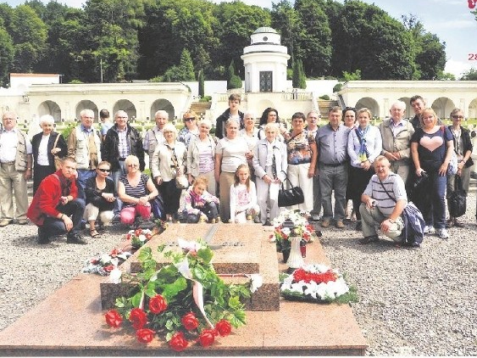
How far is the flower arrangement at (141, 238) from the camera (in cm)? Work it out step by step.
Opposite edges: (129, 233), (154, 233)
Actual size ≈ 27.3 cm
Size in pixels = 154 − 129 = 25 px
Focal length ≈ 490 px
Depth = focal length × actual size / size in pixels = 490 × 27.3 / 25 = 535.1 cm
